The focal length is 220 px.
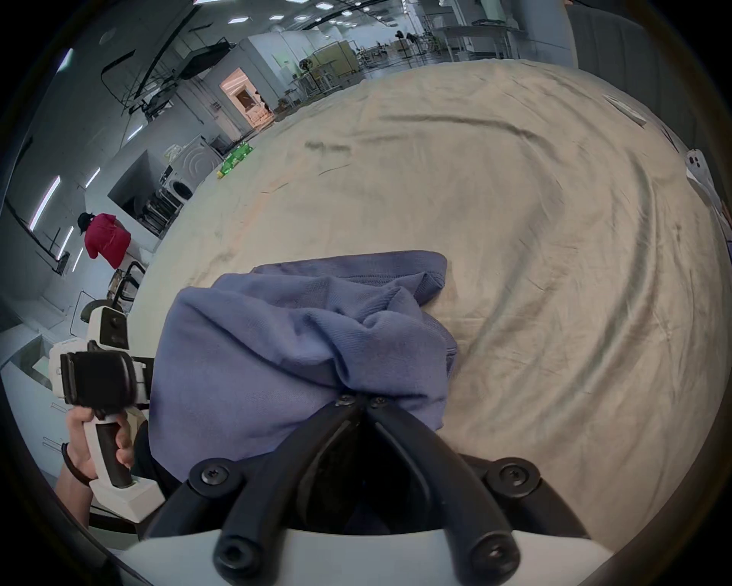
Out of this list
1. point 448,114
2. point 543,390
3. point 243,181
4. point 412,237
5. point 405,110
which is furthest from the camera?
point 243,181

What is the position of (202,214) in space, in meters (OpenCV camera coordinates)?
(-0.444, -0.211, 0.453)

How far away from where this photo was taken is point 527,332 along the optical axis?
0.092 meters

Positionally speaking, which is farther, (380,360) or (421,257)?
(421,257)

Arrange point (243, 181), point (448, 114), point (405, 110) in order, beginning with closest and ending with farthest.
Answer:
point (448, 114) → point (405, 110) → point (243, 181)

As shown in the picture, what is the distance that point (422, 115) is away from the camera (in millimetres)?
235

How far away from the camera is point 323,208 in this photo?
203mm

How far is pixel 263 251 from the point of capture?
212 millimetres

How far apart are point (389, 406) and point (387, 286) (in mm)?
66

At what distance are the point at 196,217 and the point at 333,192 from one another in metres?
0.553

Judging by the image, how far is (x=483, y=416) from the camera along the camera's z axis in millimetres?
85

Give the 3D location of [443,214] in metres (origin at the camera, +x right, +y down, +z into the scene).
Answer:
(0.056, -0.057, 0.145)

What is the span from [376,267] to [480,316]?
0.074 m

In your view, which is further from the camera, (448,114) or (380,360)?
(448,114)

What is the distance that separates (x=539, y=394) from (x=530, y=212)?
11.9 centimetres

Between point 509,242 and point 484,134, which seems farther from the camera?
point 484,134

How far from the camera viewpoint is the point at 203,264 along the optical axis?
280 millimetres

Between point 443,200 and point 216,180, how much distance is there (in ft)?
2.985

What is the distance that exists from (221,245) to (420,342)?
31.6 cm

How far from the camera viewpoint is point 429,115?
22.7cm

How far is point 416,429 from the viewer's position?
2.64 inches

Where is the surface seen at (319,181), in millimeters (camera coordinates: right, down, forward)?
(-56, -134, 235)

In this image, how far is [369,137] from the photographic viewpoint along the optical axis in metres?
0.248
